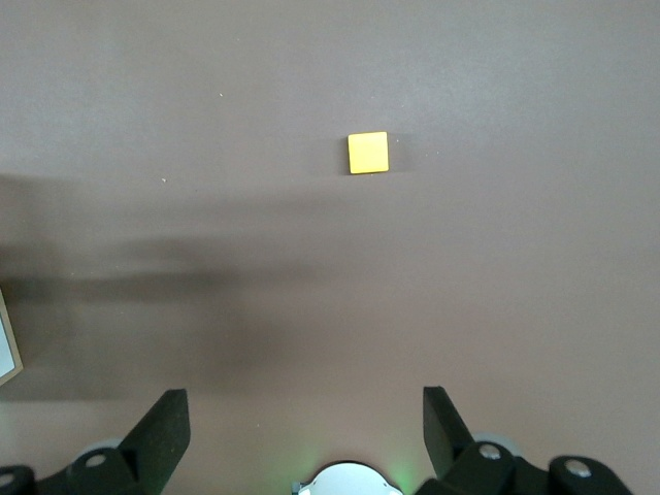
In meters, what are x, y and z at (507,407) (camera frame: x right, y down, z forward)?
(0.288, 0.261, 0.650)

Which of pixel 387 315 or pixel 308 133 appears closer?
pixel 308 133

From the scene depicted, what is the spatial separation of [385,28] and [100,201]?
48.8cm

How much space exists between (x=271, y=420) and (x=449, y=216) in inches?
17.88

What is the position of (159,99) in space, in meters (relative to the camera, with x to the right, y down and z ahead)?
(-0.248, -0.214, 0.567)

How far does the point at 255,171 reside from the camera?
0.583m

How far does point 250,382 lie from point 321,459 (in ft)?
0.630

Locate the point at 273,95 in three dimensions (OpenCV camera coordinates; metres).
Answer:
(-0.082, -0.214, 0.554)

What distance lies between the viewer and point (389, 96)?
1.782 ft

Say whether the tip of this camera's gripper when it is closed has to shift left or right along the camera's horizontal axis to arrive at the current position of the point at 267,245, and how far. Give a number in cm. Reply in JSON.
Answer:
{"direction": "left", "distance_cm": 8.8}

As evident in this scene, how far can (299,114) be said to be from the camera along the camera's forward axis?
0.558 m

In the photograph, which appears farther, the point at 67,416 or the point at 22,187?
the point at 67,416

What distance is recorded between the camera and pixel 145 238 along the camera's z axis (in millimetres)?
622

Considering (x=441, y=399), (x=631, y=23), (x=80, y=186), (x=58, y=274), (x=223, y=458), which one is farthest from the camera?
(x=223, y=458)

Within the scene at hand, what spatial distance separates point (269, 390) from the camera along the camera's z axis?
67.4 centimetres

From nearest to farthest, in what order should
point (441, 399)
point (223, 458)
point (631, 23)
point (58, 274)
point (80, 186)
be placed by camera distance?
point (441, 399)
point (631, 23)
point (80, 186)
point (58, 274)
point (223, 458)

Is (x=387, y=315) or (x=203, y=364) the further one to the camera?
(x=203, y=364)

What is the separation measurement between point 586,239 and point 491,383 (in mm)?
264

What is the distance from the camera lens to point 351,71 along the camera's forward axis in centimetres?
53.9

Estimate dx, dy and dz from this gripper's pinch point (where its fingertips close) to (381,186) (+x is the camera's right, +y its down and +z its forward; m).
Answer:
(0.080, -0.150, 0.411)

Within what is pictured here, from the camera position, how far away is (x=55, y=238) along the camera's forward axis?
633 millimetres

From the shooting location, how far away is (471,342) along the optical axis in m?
0.626

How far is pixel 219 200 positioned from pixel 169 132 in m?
0.120

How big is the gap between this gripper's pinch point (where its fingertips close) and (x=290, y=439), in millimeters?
603

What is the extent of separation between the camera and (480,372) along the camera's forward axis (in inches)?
25.12

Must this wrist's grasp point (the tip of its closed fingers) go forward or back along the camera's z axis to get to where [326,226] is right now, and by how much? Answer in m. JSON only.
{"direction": "forward", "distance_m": 0.432}

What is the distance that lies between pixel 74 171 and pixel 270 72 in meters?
0.337
